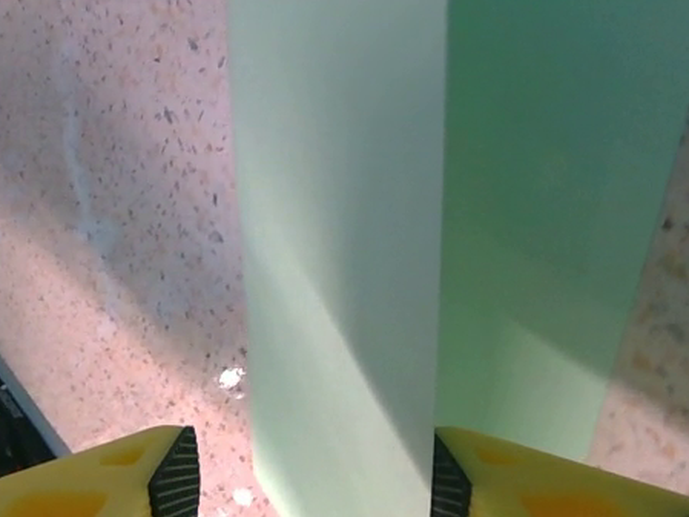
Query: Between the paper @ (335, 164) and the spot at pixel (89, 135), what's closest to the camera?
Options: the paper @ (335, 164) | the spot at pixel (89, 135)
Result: the paper @ (335, 164)
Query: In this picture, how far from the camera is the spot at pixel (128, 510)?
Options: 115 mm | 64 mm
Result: 64 mm
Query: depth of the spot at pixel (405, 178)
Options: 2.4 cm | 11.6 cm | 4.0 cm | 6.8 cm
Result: 11.6 cm
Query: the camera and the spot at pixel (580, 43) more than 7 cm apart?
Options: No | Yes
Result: Yes
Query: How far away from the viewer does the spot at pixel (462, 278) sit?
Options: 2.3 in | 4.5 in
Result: 4.5 in
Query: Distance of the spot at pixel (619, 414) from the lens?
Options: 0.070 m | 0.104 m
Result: 0.104 m
